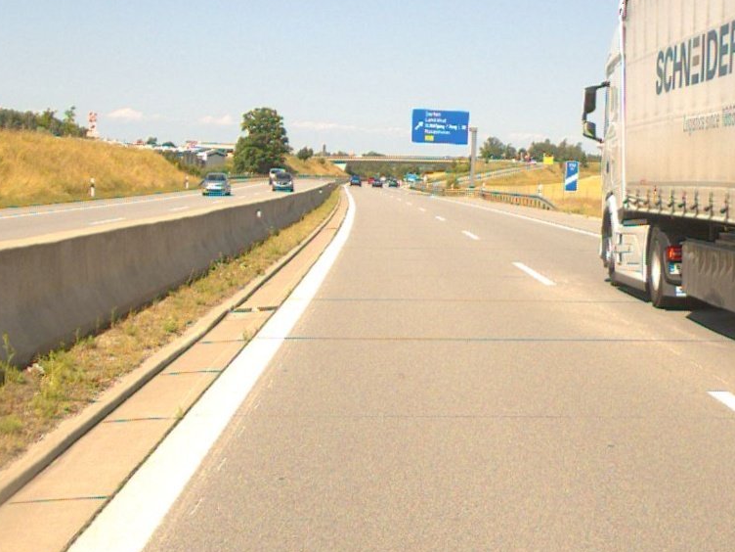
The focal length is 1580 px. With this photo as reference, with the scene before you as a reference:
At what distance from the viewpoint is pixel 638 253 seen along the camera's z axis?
815 inches

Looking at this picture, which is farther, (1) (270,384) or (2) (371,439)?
(1) (270,384)

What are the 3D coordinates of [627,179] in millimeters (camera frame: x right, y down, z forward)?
(3612, -1262, 21692)

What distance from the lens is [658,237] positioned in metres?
19.4

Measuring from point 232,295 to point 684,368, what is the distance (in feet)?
28.3

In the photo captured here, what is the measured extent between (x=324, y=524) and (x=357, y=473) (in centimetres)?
126

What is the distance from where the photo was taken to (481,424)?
9.97m

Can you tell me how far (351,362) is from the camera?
1326 cm

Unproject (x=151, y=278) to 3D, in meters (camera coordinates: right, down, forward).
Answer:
(-2.52, 0.02, 18.67)

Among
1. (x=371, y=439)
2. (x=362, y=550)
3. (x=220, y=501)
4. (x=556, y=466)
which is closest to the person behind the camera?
(x=362, y=550)

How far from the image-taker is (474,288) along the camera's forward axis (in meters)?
22.1

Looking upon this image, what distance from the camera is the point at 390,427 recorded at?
391 inches

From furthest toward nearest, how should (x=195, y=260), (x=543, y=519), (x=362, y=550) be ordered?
(x=195, y=260) → (x=543, y=519) → (x=362, y=550)

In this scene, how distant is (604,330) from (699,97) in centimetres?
264

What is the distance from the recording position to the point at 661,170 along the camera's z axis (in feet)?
61.9

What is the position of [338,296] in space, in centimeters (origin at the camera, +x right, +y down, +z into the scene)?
(-37, 25, 2074)

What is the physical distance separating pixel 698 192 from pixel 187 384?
692cm

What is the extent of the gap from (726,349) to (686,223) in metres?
3.75

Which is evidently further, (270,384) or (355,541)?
(270,384)

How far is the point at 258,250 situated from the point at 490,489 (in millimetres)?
22680

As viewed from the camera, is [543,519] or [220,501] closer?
[543,519]

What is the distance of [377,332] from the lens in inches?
627

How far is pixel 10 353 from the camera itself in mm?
11622
